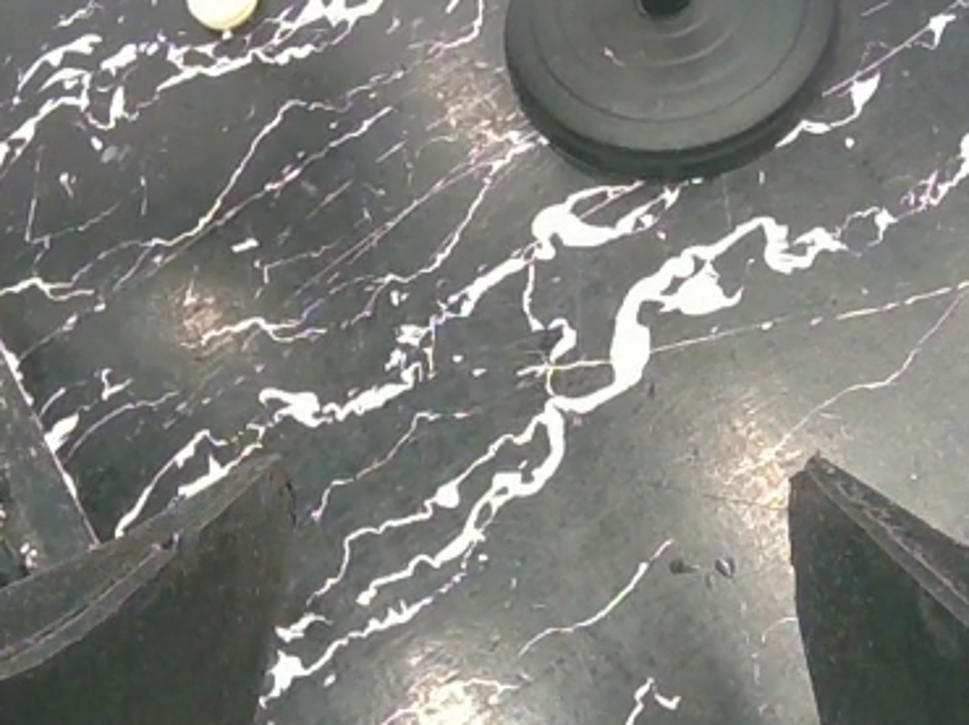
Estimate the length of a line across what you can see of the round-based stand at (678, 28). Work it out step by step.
Physical size ≈ 10.6 cm
Endpoints: (506, 28), (834, 28)
Size in pixels = 834 − 506 = 328 px
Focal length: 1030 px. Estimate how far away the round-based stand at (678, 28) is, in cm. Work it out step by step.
Depth = focal length × physical size / size in pixels = 1030 × 10.6 / 328 = 33.3 cm
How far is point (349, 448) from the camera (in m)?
0.320
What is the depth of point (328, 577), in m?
0.308
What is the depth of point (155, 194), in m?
0.361
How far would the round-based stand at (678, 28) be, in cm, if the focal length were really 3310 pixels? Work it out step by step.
Depth = focal length × physical size / size in pixels = 3310 × 10.6 / 328 = 107.0 cm
